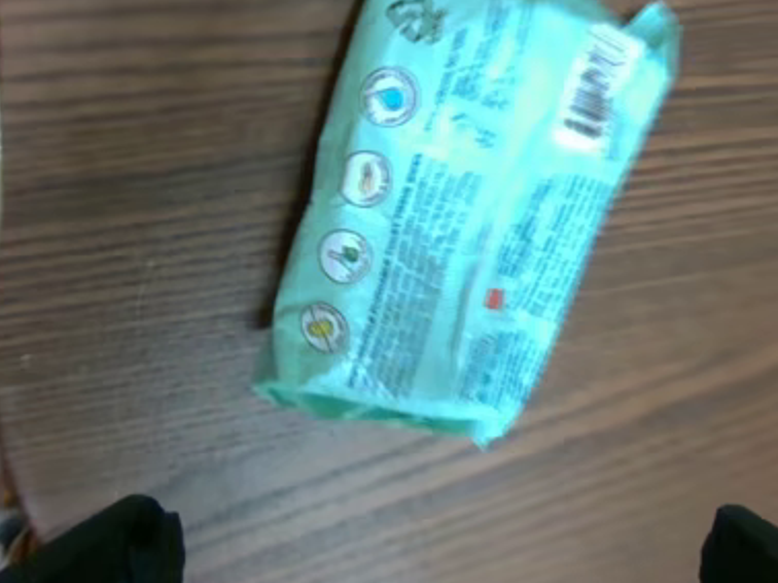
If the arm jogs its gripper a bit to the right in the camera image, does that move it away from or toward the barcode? Toward.
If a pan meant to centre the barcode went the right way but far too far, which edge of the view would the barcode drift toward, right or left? Left.
